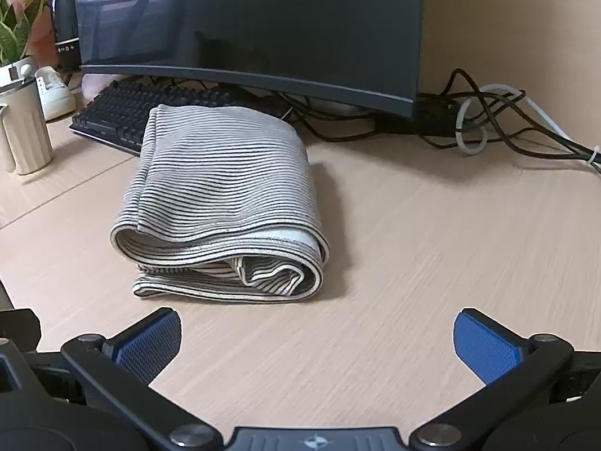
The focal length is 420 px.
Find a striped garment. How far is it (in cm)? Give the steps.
Pixel: (222, 203)
Edges: (123, 200), (317, 207)
Apparent size = √((317 - 123)² + (207 - 200)²) = 194 px
Physical size ≈ 14.9 cm
Depth = focal length × physical size / apparent size = 420 × 14.9 / 194 = 32.3 cm
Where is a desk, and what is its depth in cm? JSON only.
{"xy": [424, 225], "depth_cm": 37.4}
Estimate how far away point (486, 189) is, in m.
0.42
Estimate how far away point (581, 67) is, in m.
0.41
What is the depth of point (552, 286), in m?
0.29
